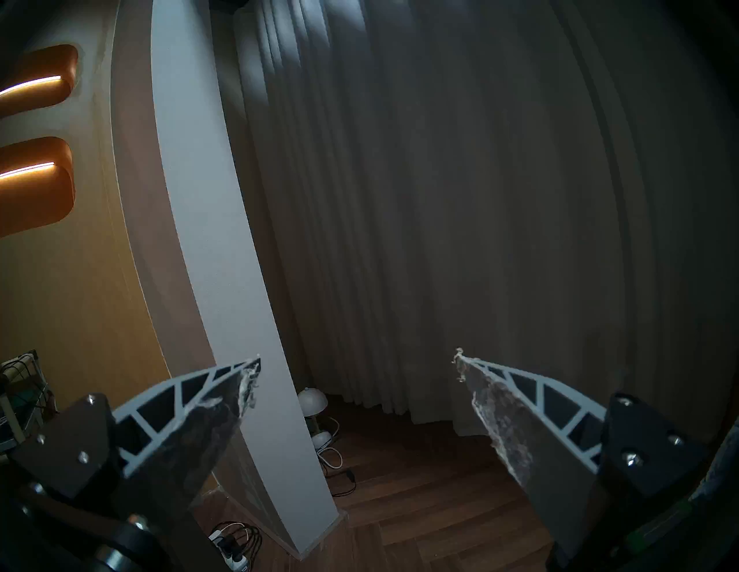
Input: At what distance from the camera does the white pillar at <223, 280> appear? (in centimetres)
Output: I'd estimate 72.6 centimetres.
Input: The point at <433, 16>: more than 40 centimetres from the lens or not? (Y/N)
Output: Y
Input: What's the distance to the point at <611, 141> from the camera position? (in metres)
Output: 0.708 metres from the camera.
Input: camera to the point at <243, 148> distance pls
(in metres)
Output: It's roughly 1.736 metres from the lens.
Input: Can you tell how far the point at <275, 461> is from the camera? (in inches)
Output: 30.7 inches.
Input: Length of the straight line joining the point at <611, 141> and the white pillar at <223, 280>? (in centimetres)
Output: Approximately 121.4 centimetres.
